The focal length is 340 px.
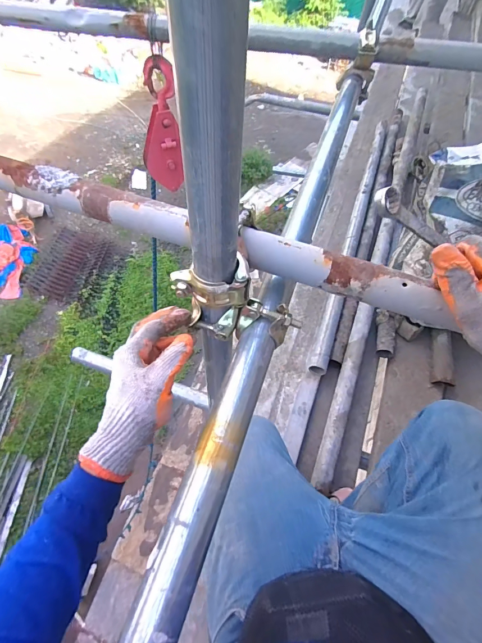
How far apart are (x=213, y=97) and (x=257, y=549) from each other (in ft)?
1.84

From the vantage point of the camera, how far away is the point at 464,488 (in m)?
0.42

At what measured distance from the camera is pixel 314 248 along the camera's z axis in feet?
1.31

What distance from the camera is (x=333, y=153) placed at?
2.040ft

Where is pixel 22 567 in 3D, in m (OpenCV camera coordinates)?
(-0.184, 0.206, 0.281)

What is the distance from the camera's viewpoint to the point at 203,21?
0.593ft

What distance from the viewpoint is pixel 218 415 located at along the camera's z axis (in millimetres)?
358

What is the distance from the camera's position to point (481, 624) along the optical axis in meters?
0.39

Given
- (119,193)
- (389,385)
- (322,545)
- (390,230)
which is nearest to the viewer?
(119,193)

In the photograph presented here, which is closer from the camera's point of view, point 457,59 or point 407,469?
point 407,469

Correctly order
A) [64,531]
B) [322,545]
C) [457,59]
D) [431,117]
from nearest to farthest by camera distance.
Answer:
[64,531]
[322,545]
[457,59]
[431,117]

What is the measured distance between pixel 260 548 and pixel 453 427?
32.6 cm

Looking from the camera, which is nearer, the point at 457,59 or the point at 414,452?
the point at 414,452

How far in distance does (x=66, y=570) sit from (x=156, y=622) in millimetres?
93

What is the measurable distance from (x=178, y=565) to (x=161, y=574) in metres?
0.01

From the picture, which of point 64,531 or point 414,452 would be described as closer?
point 64,531

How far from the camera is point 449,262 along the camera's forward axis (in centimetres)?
30.3

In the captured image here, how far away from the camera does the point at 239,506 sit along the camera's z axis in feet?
1.76

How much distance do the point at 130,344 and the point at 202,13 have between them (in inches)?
11.25

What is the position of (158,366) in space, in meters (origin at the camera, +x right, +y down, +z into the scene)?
(-0.087, 0.047, 0.353)

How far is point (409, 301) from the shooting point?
1.234ft

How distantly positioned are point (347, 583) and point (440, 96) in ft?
7.16

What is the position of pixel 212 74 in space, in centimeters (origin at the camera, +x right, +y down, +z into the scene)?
(-1.7, -14.8, 20.1)
